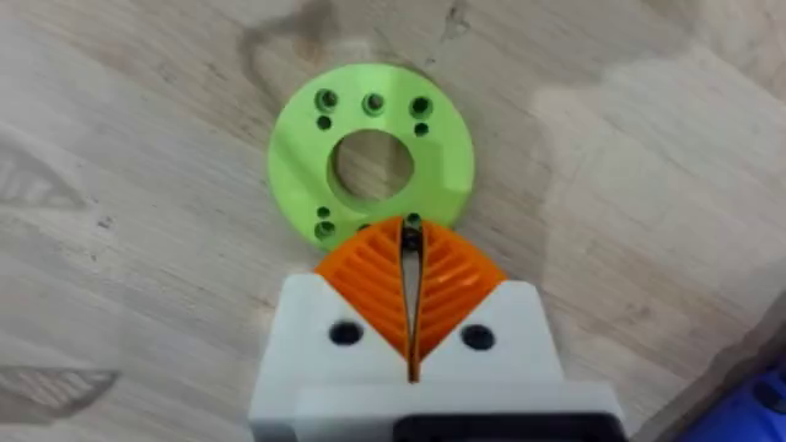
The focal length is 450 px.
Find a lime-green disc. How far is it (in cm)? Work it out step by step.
Location: (364, 97)
Endpoints: (269, 170), (468, 131)
Apparent size = √((468 − 269)² + (170 − 131)²) = 203 px
True size ≈ 9.1 cm
Distance from the camera = focal length × true size / apparent size = 450 × 9.1 / 203 = 20.2 cm
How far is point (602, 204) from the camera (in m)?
0.22
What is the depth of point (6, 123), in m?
0.20
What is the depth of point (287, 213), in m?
0.20
